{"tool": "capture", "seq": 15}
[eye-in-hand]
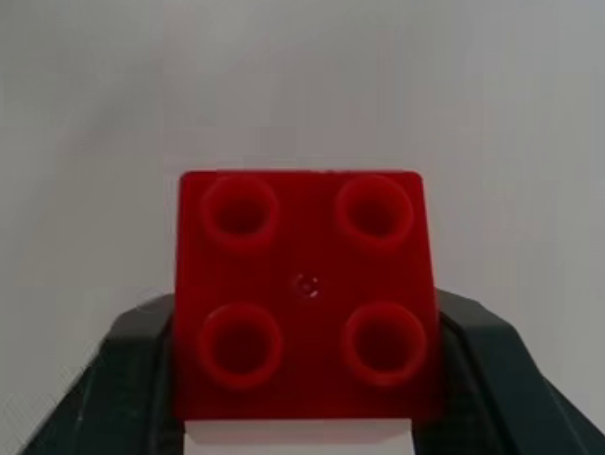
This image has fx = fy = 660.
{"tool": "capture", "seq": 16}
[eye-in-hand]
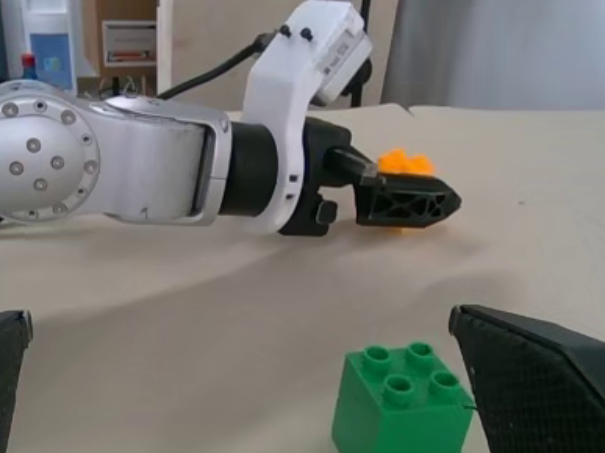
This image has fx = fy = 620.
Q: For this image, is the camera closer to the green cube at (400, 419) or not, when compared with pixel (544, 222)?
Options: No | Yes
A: Yes
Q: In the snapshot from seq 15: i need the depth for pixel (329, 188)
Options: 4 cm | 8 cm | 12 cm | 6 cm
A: 8 cm
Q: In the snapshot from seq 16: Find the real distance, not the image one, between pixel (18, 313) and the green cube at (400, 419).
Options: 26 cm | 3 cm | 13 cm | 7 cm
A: 13 cm
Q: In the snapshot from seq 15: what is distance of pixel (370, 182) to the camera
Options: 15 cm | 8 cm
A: 8 cm
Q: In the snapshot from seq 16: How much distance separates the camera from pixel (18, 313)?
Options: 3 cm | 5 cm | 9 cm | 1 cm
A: 9 cm
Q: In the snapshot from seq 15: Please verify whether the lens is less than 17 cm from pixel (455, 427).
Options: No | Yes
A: Yes
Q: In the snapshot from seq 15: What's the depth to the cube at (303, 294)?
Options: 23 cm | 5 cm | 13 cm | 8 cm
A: 8 cm
